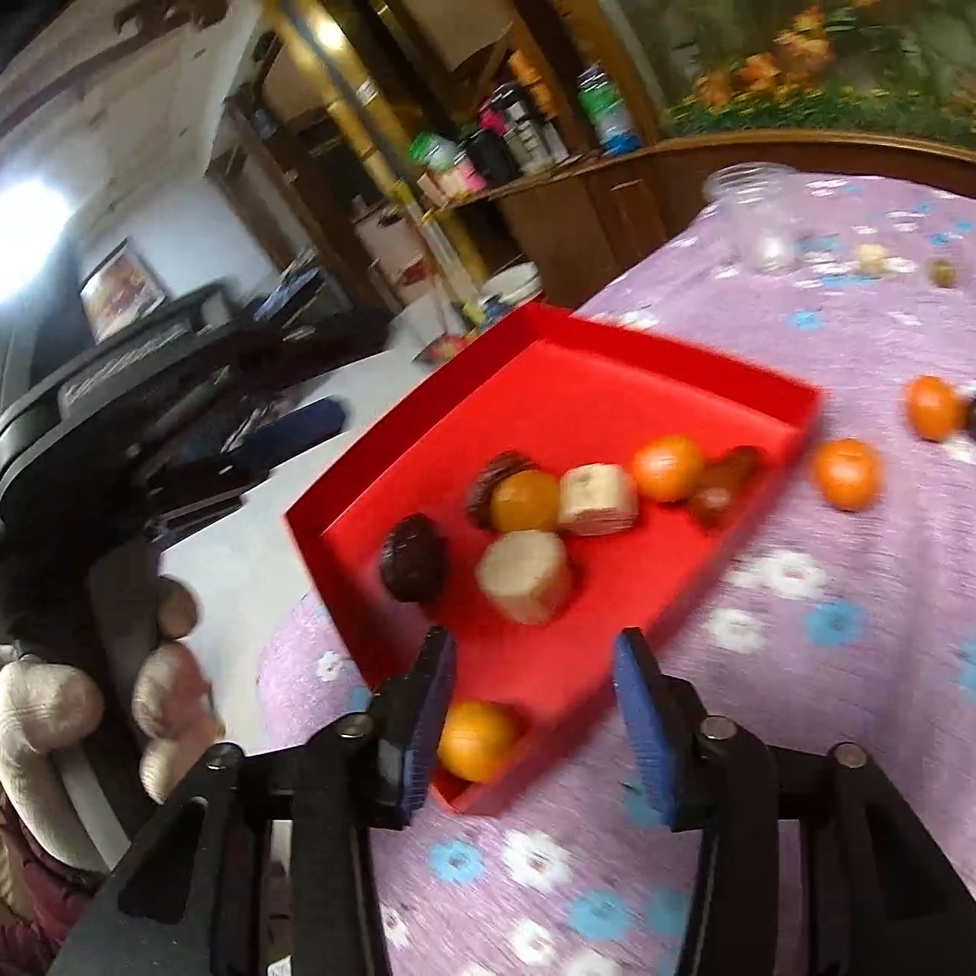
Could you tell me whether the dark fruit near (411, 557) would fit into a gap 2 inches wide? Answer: yes
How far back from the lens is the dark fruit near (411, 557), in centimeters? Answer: 22.0 centimeters
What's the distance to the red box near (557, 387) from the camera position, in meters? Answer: 0.293 meters
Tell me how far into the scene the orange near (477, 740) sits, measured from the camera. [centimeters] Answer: 14.6 centimeters
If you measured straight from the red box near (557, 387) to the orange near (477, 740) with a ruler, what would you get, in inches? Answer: 8.7 inches
